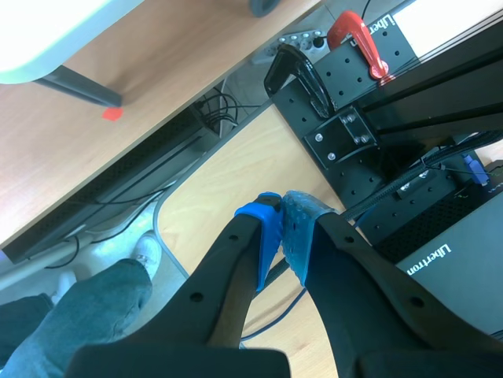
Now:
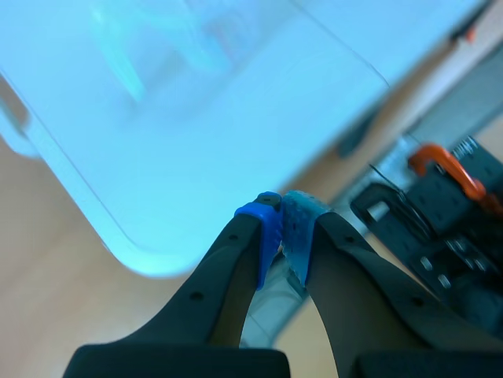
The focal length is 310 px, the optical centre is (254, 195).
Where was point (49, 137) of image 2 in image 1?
out of view
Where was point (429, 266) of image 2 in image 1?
[321, 140]
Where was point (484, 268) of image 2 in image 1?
[367, 142]
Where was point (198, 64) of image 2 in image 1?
out of view
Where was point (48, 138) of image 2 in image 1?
out of view
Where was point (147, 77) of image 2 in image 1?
out of view
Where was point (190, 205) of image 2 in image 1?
out of view
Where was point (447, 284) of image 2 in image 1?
[334, 159]
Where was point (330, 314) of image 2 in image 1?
on the gripper
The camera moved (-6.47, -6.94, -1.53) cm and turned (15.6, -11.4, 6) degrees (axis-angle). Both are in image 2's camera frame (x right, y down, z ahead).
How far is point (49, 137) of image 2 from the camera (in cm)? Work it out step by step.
Match in image 1: out of view, so can't triangulate
Depth by eye ≈ 29.9 cm
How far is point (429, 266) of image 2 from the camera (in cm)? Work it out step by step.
Match in image 1: (321, 140)
Lens distortion: small
Without the rotation = (321, 140) rotated by (-15.6, 11.4, -6) degrees = (386, 214)
Disparity in y = 214 - 266 = -52 px
Pixels from centre = 214 - 195 = 19 px
Depth = (focal length * move down - pixels from centre * move ahead) / disparity = (310 * (-6.94) - 19 * (-1.53)) / (-52) = (-2151.4 - (-29.07)) / (-52) = -2122.33 / (-52) = 40.8 cm
